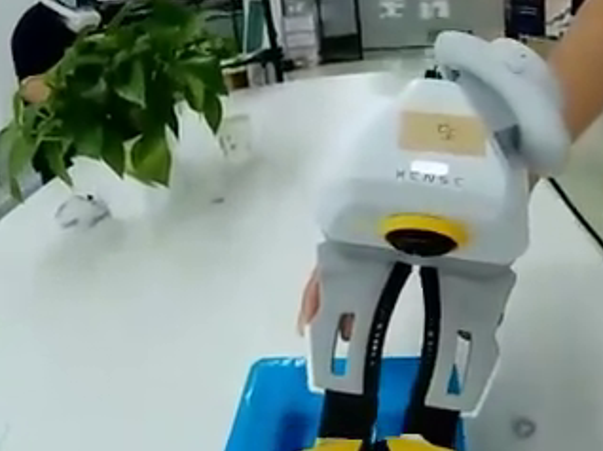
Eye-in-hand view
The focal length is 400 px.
<question>Point (548, 120) to point (169, 366), how far? I need it in meters. Leave out the unit.</question>
<answer>0.321</answer>
<question>what is distance between point (429, 93) and point (173, 65)
I need it in meters. Leave out the unit.</question>
<answer>0.456</answer>
<question>What is the depth value of point (173, 65)? I need it in meters. Leave out the unit.</question>
<answer>0.481</answer>
<question>please estimate depth for point (169, 366)
I need it in meters. Leave out the unit.</question>
<answer>0.313</answer>
